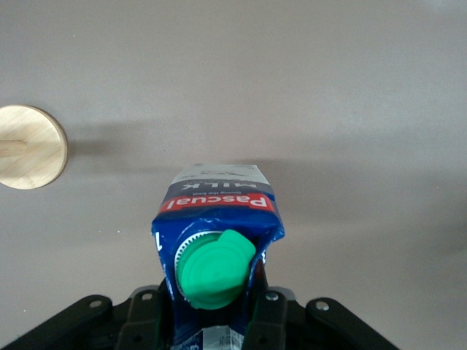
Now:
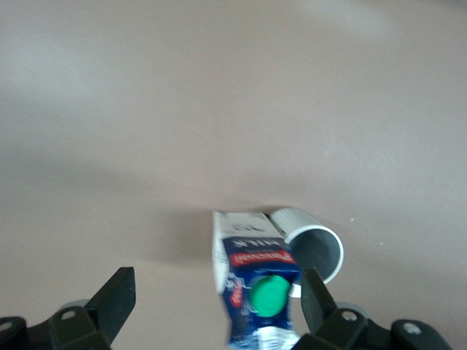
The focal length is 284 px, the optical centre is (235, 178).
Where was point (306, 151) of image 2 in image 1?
out of view
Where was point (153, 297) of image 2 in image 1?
[375, 296]
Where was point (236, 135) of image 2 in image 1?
[409, 136]
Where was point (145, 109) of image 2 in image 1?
[328, 142]
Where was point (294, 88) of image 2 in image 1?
[448, 76]
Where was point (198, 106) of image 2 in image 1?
[370, 123]
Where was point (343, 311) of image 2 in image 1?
on the gripper
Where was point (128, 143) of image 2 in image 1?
[322, 175]
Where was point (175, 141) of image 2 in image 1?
[359, 159]
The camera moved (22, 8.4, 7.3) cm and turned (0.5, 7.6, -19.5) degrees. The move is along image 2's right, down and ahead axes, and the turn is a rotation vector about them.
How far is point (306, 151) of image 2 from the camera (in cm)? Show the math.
Match in image 1: out of view, so can't triangulate
Estimated depth ≈ 42.4 cm
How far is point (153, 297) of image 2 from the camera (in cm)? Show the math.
Match in image 1: (375, 296)
Lens distortion: small
Without the rotation = (375, 296) rotated by (-0.5, -7.6, 19.5) degrees = (287, 326)
Shift in x = 287 - 153 = 134 px
Pixels from centre = 287 - 235 = 52 px
Depth = (focal length · move right - pixels from centre · move ahead) / shift = (284 · 22 - 52 · 7.3) / 134 = (6248 - 379.6) / 134 = 5868.4 / 134 = 43.8 cm
